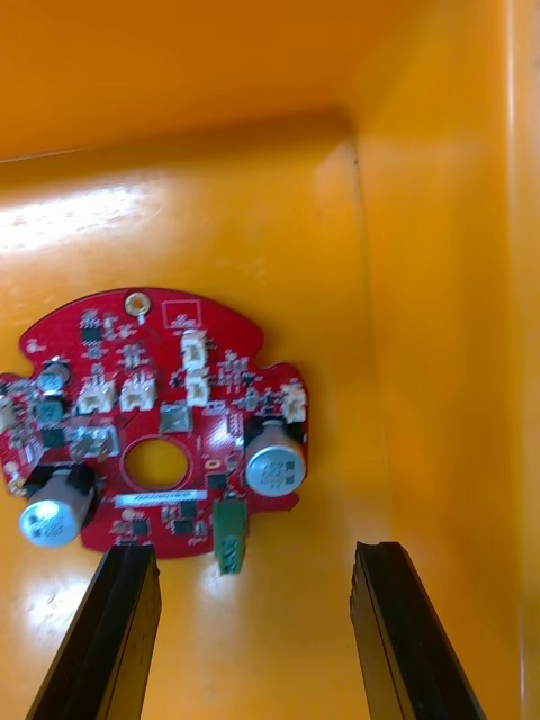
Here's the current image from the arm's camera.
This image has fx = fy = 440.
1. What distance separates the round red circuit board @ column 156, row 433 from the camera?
12.9 cm
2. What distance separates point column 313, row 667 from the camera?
16.0 cm
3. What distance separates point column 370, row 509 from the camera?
14.8 cm
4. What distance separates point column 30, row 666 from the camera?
15.1 cm
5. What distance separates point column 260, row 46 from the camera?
8.6 cm
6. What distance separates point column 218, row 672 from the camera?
15.7 cm
